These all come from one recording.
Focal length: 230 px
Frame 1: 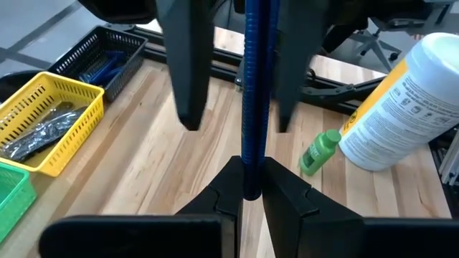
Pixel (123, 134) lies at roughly 39cm from the camera.
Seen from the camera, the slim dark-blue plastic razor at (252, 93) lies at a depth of 8cm.
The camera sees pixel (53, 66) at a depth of 39cm.
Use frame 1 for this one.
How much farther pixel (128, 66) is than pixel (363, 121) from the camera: 6cm.
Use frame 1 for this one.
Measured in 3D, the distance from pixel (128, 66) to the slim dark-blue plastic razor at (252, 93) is 42cm.
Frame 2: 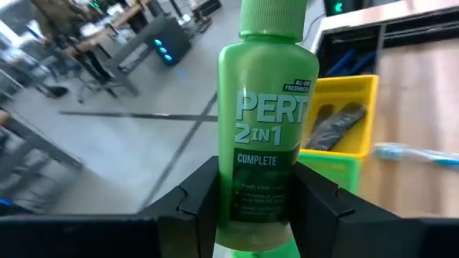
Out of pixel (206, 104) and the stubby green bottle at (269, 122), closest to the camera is the stubby green bottle at (269, 122).
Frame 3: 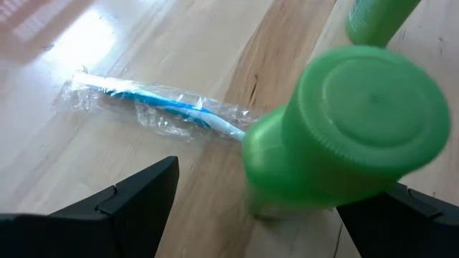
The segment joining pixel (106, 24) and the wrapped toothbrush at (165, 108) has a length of 10cm.
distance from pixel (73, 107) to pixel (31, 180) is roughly 5cm
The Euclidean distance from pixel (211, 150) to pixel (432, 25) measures 18cm.
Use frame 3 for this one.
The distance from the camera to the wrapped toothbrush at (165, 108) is 14cm.
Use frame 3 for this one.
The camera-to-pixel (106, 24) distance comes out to 18cm.
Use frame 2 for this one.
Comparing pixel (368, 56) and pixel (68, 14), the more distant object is pixel (68, 14).
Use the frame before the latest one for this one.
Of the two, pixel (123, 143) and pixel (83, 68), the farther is pixel (83, 68).
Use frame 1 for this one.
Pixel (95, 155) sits 37cm from the camera.
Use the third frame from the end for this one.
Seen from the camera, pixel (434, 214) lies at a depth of 39cm.
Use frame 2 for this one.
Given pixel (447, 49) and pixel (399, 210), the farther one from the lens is pixel (447, 49).
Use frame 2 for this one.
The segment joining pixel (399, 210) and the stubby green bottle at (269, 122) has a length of 27cm.
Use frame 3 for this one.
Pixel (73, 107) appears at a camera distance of 15cm.
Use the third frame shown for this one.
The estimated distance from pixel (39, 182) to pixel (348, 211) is 16cm.
